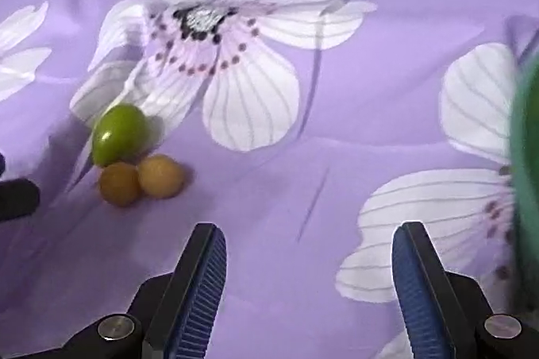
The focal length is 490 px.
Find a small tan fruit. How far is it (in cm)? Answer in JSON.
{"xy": [163, 179], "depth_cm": 25.7}
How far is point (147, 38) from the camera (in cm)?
34.0
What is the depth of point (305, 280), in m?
0.21
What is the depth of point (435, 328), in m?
0.08
